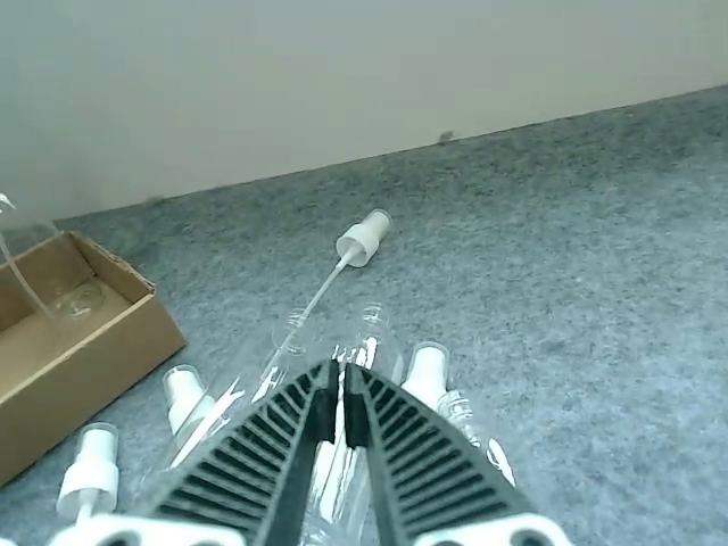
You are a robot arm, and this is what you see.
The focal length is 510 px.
1. Please tell me the depth of the point at (703, 84) as seen from the camera. Round it.
roughly 15 in
2. Is the point at (419, 367) located more distant from the camera compared to the point at (250, 36)?
no
3. What's the depth of the point at (173, 390) in this frame? Round it.
roughly 10 in
